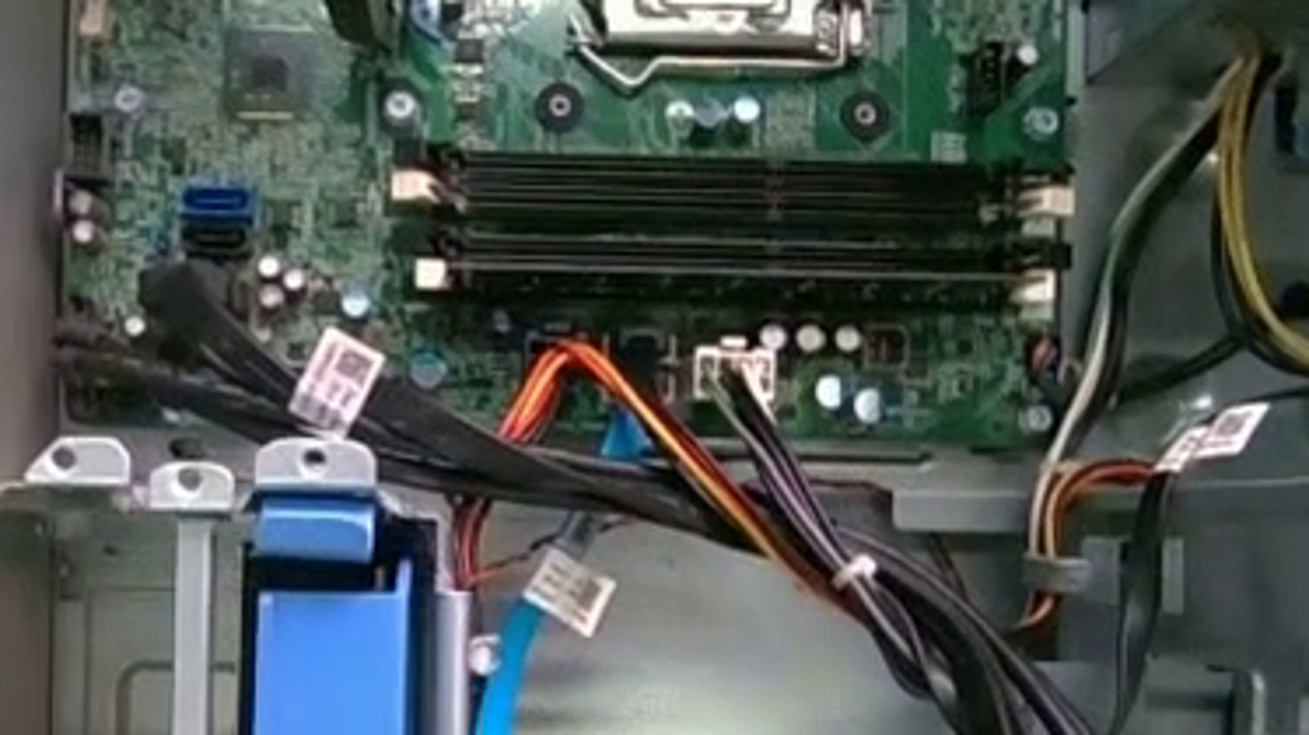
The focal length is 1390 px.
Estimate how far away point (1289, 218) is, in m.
0.350
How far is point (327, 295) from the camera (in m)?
0.339
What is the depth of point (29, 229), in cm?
31.2
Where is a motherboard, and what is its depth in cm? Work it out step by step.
Pixel: (519, 15)
Endpoints: (76, 57), (1066, 65)
Span in pixels = sqrt((1066 - 76)**2 + (65 - 57)**2) = 990 px
Real span ~ 24.5 cm
Distance from the camera = focal length * real span / span in pixels = 1390 * 24.5 / 990 = 34.4 cm
